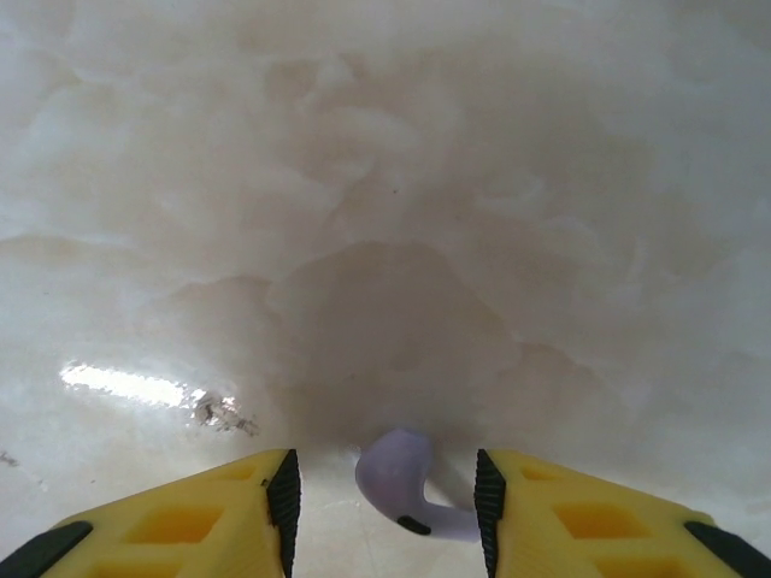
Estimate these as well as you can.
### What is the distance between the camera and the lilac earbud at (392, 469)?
Approximately 3.7 in.

